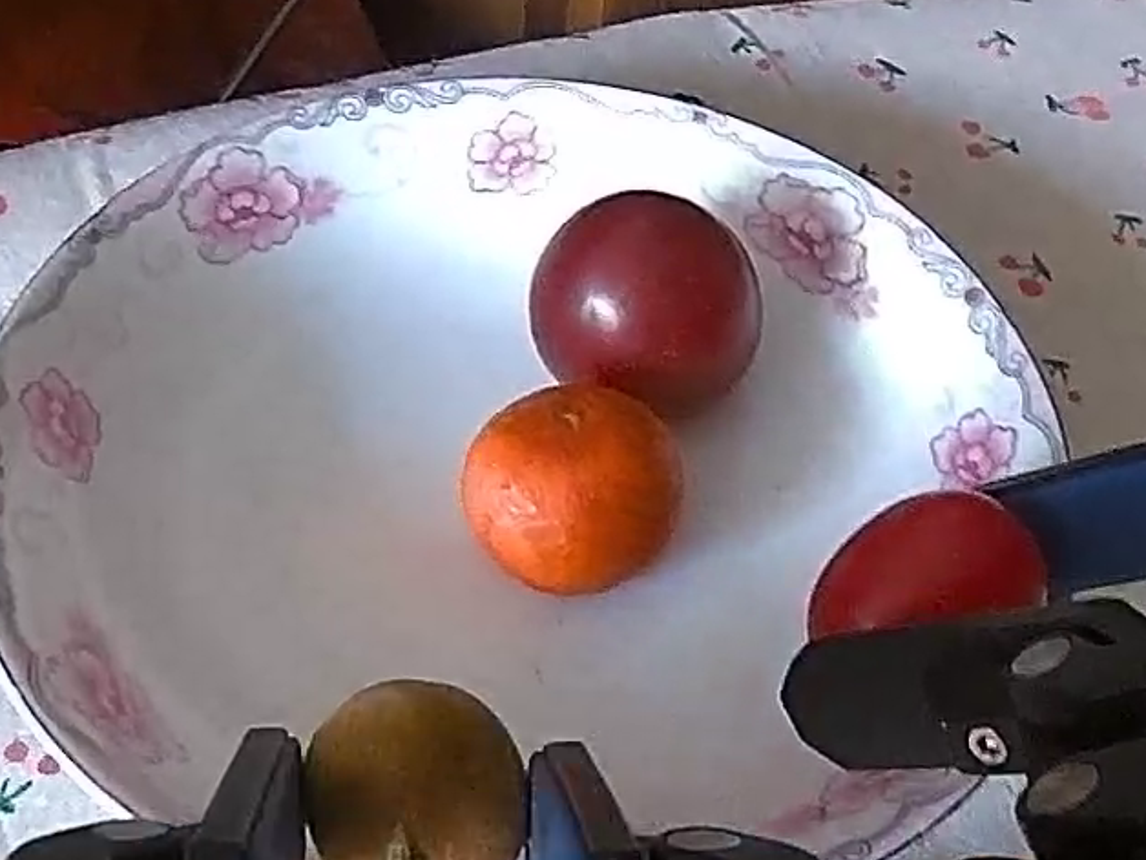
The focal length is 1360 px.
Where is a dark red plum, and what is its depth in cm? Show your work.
Pixel: (645, 302)
Edge pixels: (537, 263), (760, 334)
Size in the image = √((760 − 537)² + (334 − 263)²) = 234 px
Actual size ≈ 4.1 cm
Distance = focal length × actual size ÷ size in the image = 1360 × 4.1 ÷ 234 = 23.8 cm
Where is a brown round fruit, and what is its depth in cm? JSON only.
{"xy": [411, 822], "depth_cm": 14.3}
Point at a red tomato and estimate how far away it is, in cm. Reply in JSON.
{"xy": [927, 566], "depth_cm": 16.9}
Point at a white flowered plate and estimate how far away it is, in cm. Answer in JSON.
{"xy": [207, 466], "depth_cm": 24.0}
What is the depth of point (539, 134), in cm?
27.6
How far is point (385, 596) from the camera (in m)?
0.224
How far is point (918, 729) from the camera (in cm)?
15.3
